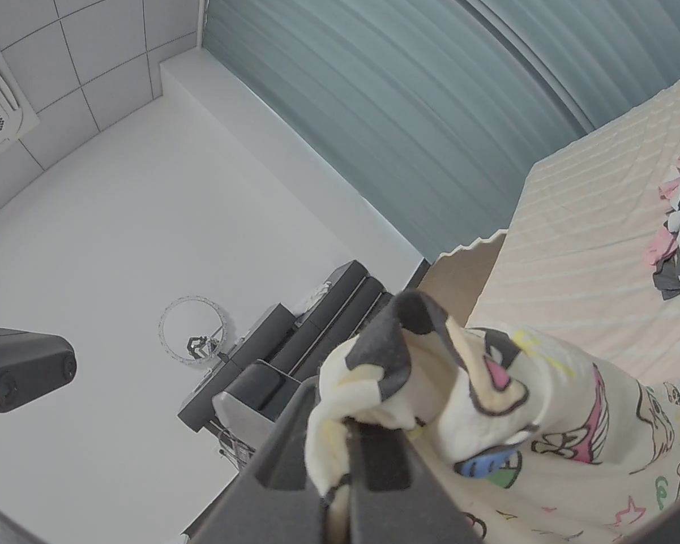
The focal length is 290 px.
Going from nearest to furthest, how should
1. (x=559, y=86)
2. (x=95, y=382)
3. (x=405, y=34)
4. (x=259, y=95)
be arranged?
(x=559, y=86), (x=405, y=34), (x=95, y=382), (x=259, y=95)

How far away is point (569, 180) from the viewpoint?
86.2cm

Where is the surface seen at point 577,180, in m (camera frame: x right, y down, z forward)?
(0.835, -0.286, 0.822)

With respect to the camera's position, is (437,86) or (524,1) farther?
(437,86)

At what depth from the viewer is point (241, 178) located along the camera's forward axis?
7.897 ft

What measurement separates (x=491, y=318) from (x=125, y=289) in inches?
91.55

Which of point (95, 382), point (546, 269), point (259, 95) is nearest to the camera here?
point (546, 269)

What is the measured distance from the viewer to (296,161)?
2.240 meters

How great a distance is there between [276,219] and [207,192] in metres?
0.644

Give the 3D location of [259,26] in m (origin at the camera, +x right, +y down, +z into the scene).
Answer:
(-0.580, -1.756, 1.622)

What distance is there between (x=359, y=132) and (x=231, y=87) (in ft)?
4.108

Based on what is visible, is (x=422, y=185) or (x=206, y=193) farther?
(x=206, y=193)

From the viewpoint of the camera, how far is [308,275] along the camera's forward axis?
97.72 inches

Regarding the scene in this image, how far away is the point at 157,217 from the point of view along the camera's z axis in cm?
209.0

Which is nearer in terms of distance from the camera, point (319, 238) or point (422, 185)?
point (422, 185)

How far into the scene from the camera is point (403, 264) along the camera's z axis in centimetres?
246.0

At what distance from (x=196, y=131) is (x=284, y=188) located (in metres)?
1.112

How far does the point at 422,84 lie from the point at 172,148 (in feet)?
7.028

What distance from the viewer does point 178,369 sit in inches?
77.19

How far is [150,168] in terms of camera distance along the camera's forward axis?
2.119m

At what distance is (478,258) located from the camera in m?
1.954

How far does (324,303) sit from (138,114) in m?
2.442

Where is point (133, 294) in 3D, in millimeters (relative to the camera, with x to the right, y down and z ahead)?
(-1541, 216, 1928)
